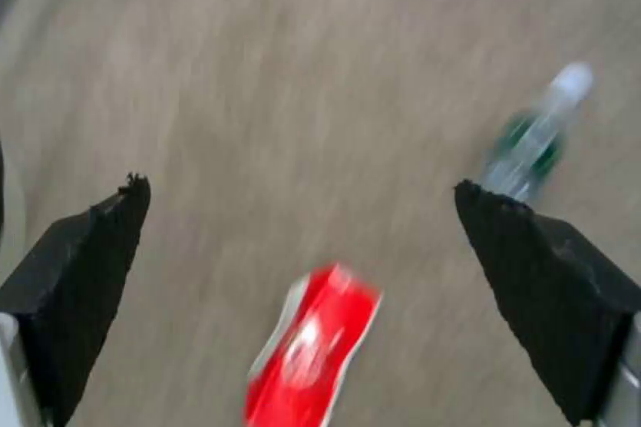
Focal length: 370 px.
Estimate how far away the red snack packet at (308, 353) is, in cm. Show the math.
Actual span ≈ 8.3 cm
Endpoints: (270, 337), (346, 370)
Apparent span = √((346 − 270)² + (370 − 337)²) = 83 px
Distance from the camera = focal length × actual span / apparent span = 370 × 8.3 / 83 = 37.0 cm
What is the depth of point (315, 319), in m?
0.385
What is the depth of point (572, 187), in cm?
43.7
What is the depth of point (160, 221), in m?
0.511
